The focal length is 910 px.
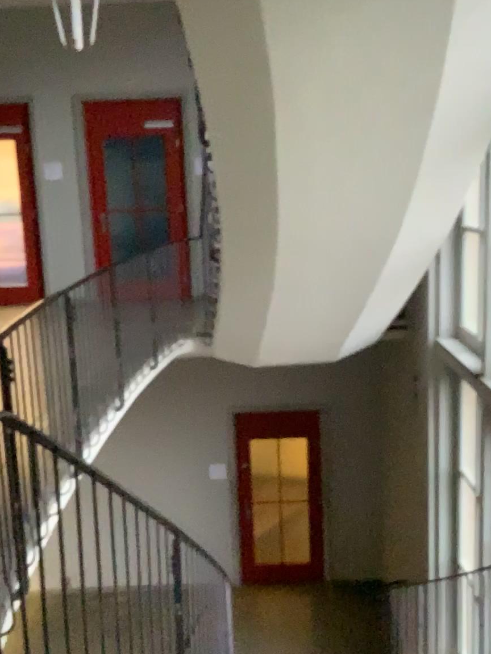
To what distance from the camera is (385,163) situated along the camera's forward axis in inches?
193

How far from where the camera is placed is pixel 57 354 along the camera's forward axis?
4.64m

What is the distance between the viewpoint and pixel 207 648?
179 inches

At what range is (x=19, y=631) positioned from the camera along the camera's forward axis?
104 inches

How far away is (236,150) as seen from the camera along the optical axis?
473 centimetres

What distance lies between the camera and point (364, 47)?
400 centimetres

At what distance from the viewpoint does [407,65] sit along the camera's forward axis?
4.11m

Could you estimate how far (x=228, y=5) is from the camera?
12.8 ft

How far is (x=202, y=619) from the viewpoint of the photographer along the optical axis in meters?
4.54
